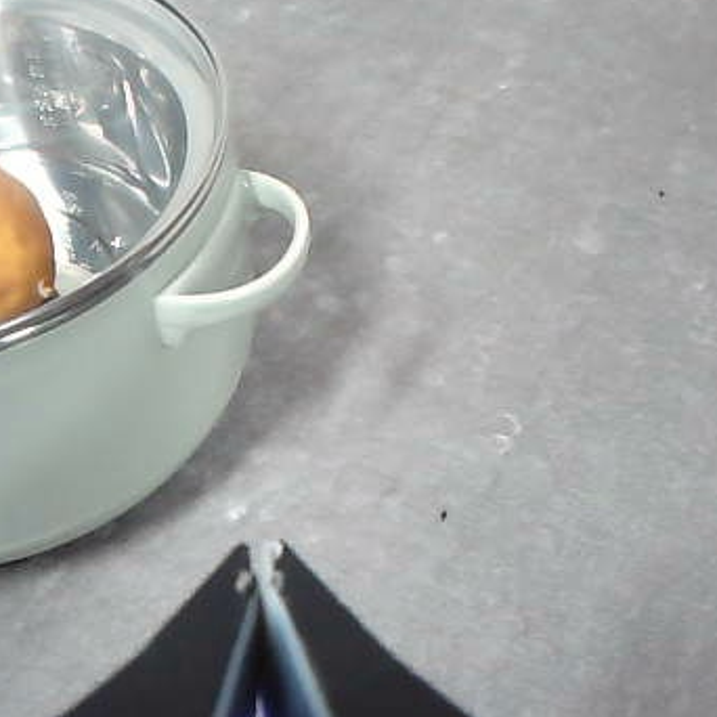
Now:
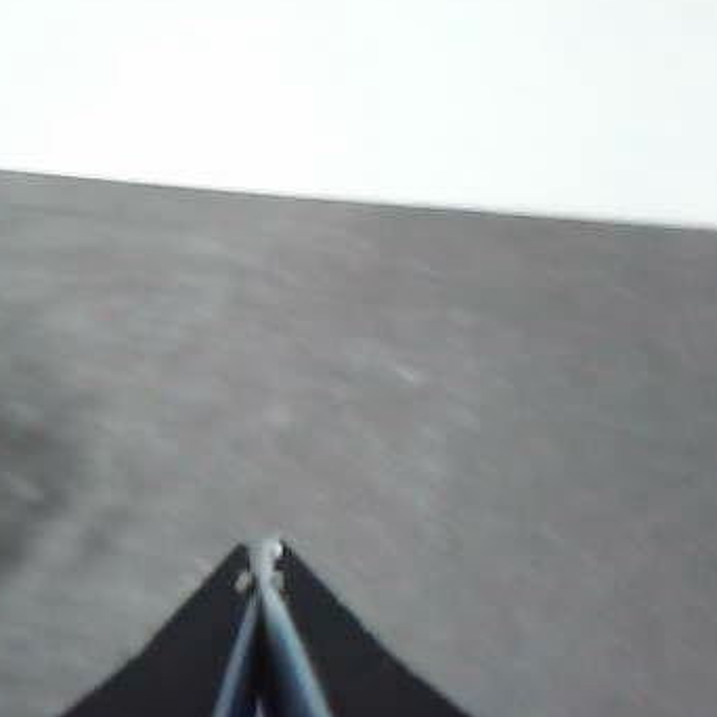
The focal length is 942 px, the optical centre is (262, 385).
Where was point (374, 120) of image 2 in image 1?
out of view
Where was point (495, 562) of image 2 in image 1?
out of view
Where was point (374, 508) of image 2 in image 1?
[692, 373]
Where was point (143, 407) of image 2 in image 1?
[437, 210]
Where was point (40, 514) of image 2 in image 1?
[341, 332]
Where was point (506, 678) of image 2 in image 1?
out of view
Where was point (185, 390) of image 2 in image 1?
[482, 193]
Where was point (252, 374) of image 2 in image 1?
[556, 179]
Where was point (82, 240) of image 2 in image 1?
out of view
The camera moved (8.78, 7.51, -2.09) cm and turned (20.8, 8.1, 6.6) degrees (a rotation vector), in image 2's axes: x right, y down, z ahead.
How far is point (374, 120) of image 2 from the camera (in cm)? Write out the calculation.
In image 1: out of view, so can't triangulate
Depth ≈ 76.9 cm
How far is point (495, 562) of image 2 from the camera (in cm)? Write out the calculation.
In image 1: out of view, so can't triangulate
Depth ≈ 42.0 cm
